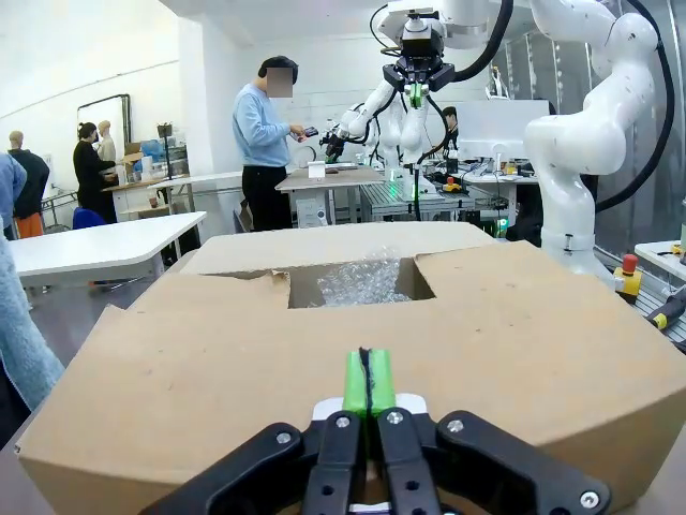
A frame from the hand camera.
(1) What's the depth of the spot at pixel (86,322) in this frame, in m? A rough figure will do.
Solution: 2.6 meters
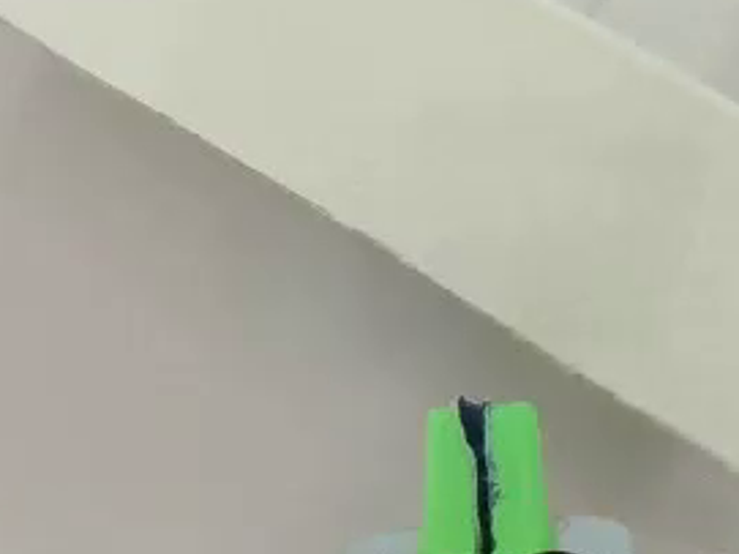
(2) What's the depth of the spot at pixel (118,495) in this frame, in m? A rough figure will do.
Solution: 0.5 meters
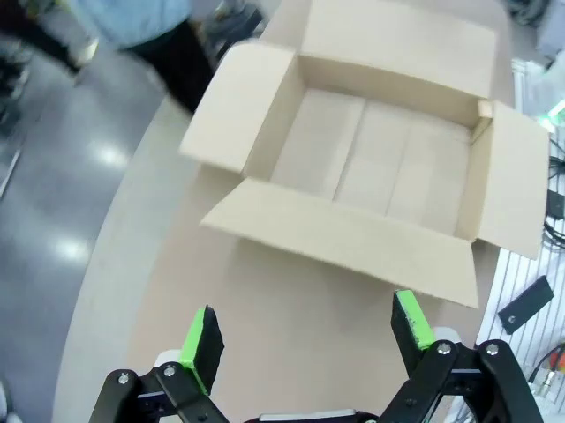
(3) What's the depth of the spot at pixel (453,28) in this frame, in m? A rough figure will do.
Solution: 0.4 meters
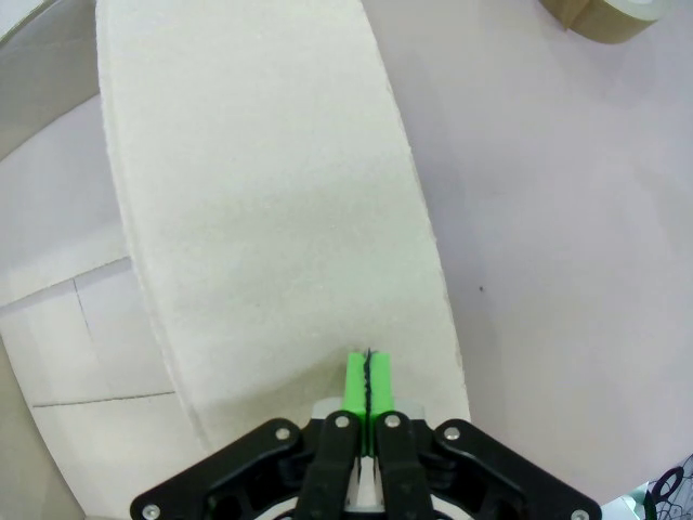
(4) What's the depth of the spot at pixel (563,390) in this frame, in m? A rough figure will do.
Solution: 0.2 meters
